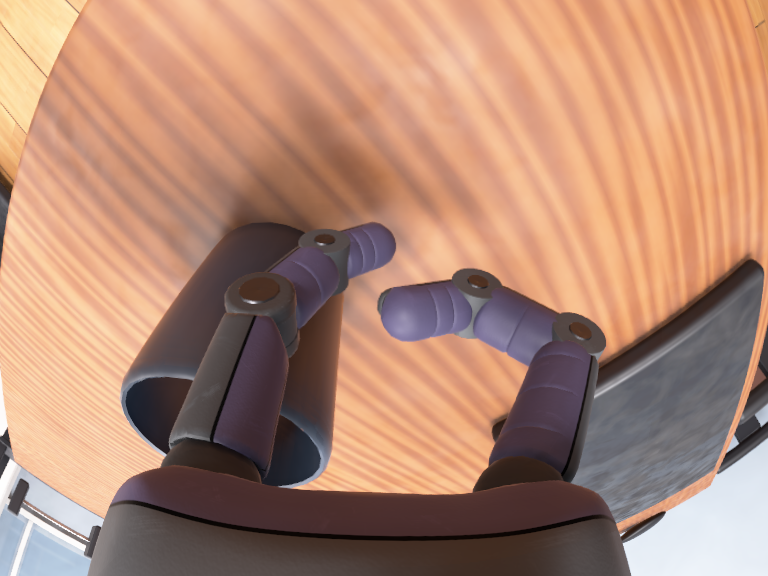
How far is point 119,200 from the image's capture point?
14.8cm

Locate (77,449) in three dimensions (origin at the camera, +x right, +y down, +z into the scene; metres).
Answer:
(-0.460, 0.242, 0.353)

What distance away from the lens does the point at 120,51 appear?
10.5 cm

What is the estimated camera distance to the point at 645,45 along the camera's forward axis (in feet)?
0.344

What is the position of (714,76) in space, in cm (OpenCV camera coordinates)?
(17.5, -11.2, 10.5)

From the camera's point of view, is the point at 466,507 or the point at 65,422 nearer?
the point at 466,507

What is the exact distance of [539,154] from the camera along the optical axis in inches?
5.57

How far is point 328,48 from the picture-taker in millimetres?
116

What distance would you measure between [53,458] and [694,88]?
94.6cm

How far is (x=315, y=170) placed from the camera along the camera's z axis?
147mm

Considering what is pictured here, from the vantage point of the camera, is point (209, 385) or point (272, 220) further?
point (272, 220)

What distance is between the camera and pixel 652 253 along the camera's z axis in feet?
0.561

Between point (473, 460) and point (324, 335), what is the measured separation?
250 millimetres

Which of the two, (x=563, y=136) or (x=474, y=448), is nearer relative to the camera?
(x=563, y=136)

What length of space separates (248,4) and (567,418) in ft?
0.562

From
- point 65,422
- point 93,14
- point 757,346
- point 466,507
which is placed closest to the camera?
point 466,507

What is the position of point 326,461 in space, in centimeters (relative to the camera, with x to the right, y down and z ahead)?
(-1.9, 5.9, 11.0)

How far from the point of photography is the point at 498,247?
170mm

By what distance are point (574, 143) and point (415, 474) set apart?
1.027 feet

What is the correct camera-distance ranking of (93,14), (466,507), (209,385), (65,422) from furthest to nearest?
(65,422) > (93,14) > (209,385) > (466,507)

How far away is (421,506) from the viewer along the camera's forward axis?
0.042 m

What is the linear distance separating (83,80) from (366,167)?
6.04 inches

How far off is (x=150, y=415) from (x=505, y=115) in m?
0.192
